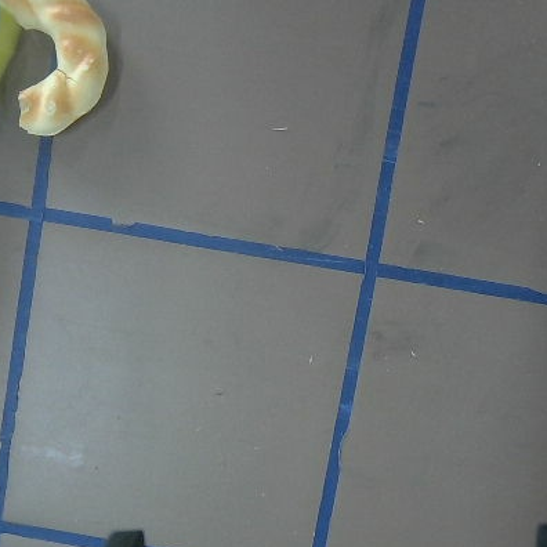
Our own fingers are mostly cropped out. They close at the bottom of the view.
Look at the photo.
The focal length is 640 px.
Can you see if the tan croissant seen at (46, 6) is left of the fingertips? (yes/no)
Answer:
Yes.
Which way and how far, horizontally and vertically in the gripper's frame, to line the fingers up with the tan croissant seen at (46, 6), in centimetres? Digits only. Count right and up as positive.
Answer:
(-17.8, 23.4)
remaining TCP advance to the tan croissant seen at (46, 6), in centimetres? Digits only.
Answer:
29.2
